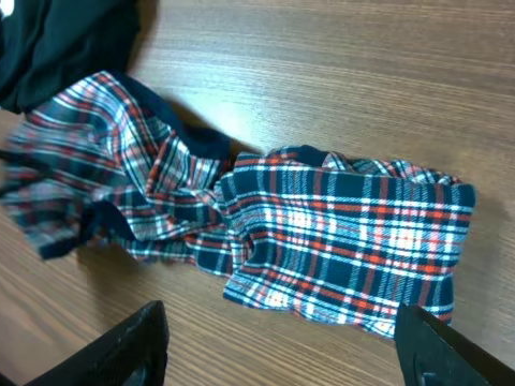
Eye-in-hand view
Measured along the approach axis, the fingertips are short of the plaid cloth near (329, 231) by 17.1 centimeters.
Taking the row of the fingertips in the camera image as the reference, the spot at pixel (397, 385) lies below it.
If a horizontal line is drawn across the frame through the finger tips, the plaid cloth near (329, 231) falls above it.
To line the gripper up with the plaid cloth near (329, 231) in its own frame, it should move 3.1 centimeters right and 7.4 centimeters down.
